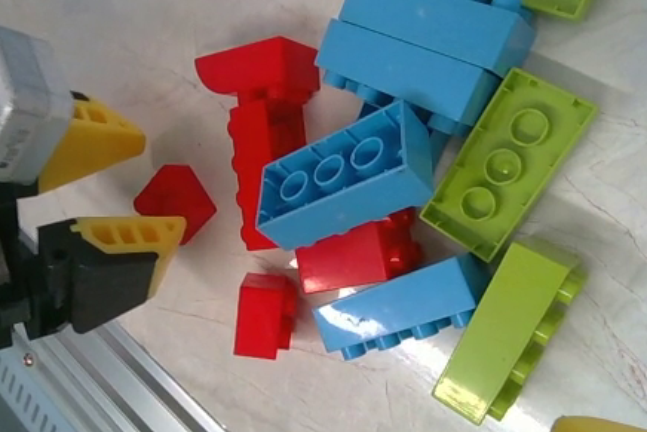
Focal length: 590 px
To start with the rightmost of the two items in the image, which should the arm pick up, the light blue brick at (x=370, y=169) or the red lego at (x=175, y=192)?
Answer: the light blue brick
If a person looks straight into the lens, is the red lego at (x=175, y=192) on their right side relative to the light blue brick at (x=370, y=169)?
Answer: yes
